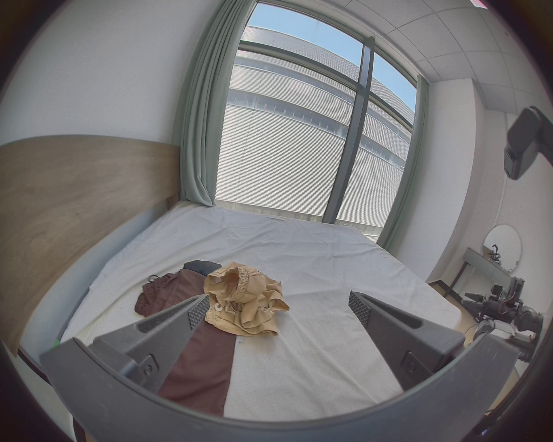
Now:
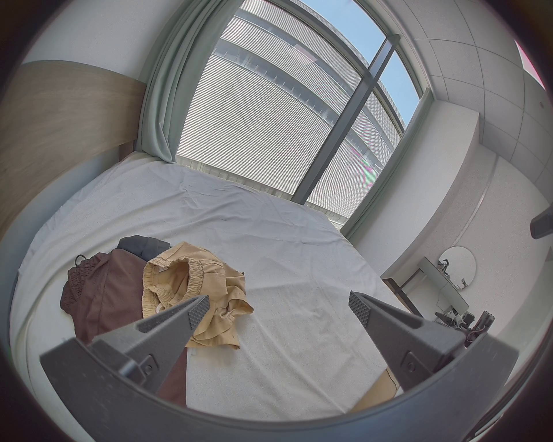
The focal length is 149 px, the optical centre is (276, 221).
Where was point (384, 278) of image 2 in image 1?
[432, 281]
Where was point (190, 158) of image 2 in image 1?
[227, 200]
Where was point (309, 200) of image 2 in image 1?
[339, 218]
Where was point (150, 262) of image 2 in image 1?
[209, 274]
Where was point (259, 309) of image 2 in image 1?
[296, 310]
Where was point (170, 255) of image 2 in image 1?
[223, 270]
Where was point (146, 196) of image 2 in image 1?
[198, 234]
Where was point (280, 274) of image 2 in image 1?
[313, 283]
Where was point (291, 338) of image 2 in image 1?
[325, 333]
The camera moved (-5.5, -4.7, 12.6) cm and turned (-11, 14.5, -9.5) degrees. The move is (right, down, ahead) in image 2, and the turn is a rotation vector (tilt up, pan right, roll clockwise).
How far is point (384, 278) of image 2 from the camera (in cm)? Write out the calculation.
In image 1: (432, 281)
Lens distortion: too large to triangulate
Depth by eye ≈ 188.8 cm
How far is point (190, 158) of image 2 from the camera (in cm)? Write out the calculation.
In image 1: (227, 200)
Lens distortion: too large to triangulate
Depth by eye ≈ 104.6 cm
